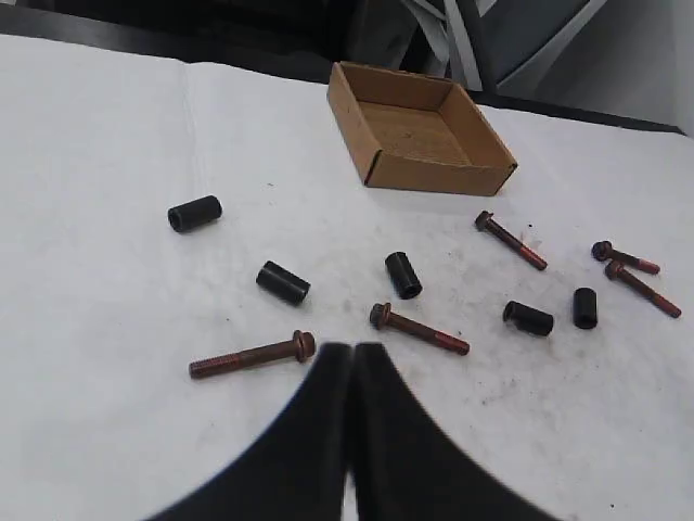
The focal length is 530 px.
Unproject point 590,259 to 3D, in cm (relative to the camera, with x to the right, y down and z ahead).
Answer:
(23.2, 2.2, 51.7)

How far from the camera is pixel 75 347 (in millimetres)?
292

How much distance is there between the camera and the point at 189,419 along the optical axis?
28.4 centimetres

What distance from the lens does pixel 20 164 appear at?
37.4 cm

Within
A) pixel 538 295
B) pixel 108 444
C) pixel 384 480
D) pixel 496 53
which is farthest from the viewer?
pixel 496 53

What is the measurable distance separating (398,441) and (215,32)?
1995mm

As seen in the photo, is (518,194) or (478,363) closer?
(478,363)

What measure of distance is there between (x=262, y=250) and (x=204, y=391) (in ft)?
0.39

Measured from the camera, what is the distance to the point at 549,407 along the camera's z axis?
36.7 cm

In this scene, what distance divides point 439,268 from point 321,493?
381 millimetres

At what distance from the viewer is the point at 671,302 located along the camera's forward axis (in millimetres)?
508

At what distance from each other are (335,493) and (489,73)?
0.76m

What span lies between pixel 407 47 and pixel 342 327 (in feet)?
4.66

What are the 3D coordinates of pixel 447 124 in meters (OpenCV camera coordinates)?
(0.114, -0.130, 0.618)

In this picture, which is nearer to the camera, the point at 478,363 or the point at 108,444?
the point at 108,444

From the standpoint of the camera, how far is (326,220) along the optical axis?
43.5cm

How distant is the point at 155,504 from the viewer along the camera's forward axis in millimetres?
250

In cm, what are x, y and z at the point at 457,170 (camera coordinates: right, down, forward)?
(10.1, -6.2, 49.9)

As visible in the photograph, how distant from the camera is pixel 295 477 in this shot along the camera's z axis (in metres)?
0.07

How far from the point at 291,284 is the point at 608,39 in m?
0.93

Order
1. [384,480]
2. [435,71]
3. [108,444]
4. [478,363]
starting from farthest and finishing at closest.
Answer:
[435,71]
[478,363]
[108,444]
[384,480]

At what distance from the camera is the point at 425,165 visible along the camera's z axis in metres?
0.48

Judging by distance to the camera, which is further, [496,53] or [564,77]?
[564,77]
